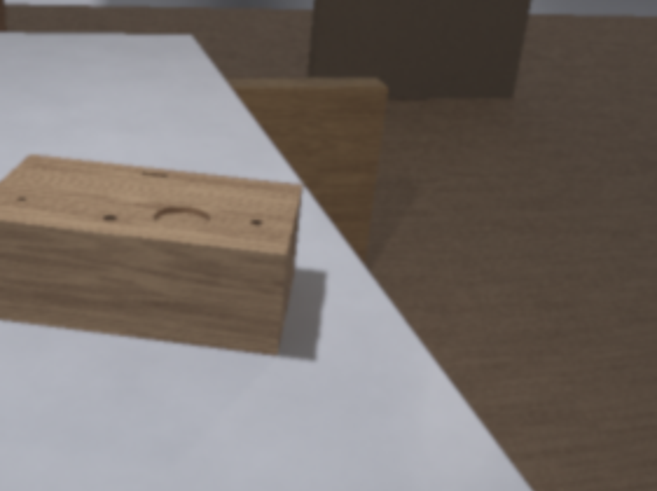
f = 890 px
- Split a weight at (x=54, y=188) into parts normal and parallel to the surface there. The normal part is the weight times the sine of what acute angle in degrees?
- 90°
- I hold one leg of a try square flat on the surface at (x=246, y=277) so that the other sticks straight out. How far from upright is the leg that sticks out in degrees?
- 90°
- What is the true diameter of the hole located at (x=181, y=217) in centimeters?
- 3.4 cm
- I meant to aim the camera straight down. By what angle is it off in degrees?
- 65°
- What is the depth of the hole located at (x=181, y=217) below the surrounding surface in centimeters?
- 0.4 cm
